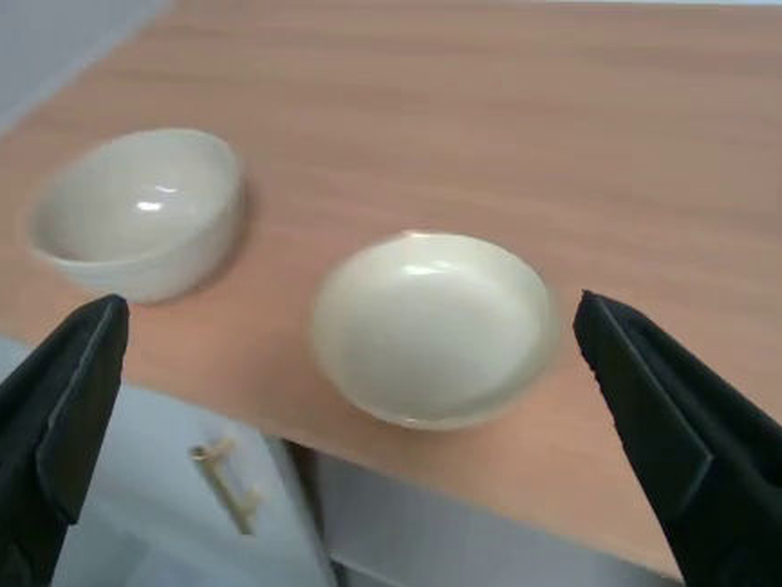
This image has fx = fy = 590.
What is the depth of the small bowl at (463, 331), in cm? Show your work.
Real size ≈ 14.4 cm
Edge pixels: (311, 331), (557, 331)
Size in the image = 557 - 311 = 246 px
Depth = focal length × real size / size in the image = 590 × 14.4 / 246 = 34.5 cm
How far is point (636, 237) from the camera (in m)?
0.40
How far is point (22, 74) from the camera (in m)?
0.67
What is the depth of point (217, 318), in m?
0.42
